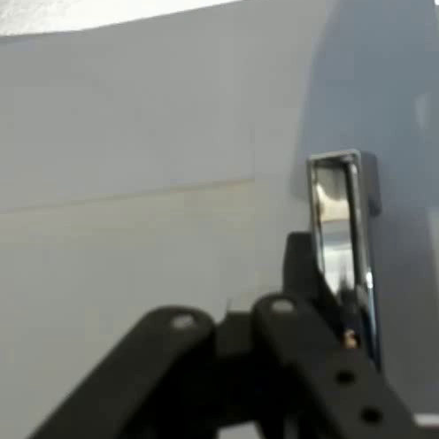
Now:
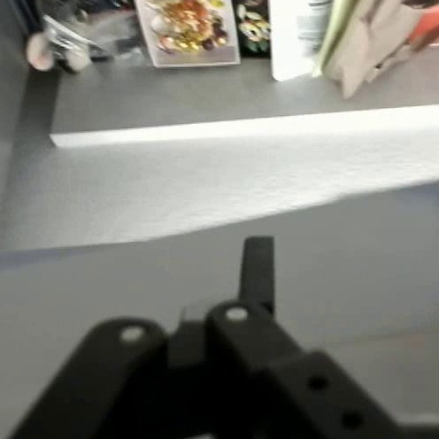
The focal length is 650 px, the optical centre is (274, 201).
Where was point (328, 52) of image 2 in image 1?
out of view
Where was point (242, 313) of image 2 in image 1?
on the gripper
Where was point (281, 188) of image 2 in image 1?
out of view
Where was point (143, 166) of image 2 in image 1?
out of view
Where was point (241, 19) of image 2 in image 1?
out of view
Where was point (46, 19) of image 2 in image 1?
out of view
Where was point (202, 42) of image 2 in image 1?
out of view
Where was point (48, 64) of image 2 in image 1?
out of view
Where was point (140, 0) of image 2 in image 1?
out of view
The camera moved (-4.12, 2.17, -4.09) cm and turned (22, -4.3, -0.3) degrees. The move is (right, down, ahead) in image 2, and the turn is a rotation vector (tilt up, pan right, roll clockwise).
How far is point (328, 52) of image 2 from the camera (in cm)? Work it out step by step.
Same point in image 1: out of view, so can't triangulate
Depth by eye ≈ 72.2 cm
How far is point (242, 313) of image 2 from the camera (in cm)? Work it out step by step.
Same point in image 1: it moves with the camera, so can't triangulate
Depth by eye ≈ 12.3 cm
